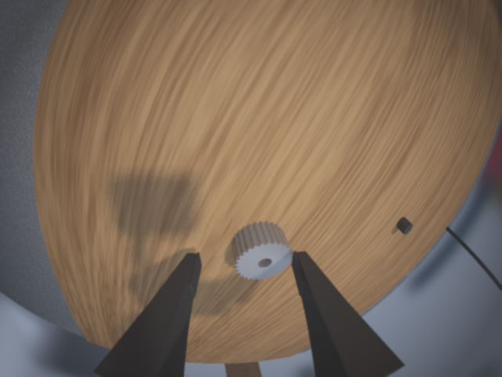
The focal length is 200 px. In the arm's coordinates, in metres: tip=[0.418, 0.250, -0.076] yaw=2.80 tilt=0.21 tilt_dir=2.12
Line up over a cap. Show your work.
Cap: pixel (404, 225)
Spot straight below the gripper: (241, 239)
Offset right in the picture ≈ 0.177 m
Offset up in the picture ≈ -0.019 m (measured parallel to the ground, though from here the point appears above the landing spot)
Picture right, in the arm's axes = (cos(yaw), sin(yaw)) = (cos(2.80), sin(2.80)) = (-0.942, 0.335)
Picture up, in the arm's axes = (-sin(yaw), cos(yaw)) = (-0.335, -0.942)
Move = offset right × picture right + offset up × picture up = 0.177 × (-0.942, 0.335) + (-0.019) × (-0.335, -0.942) = (-0.160, 0.077) m
New position = tip + move = (0.418, 0.250) + (-0.160, 0.077) = (0.258, 0.327) m
Distance to move = √((-0.160)² + 0.077²) = 0.178 m
Lined up already (within 0.02 m)? 0.178 ≥ 0.02, so no
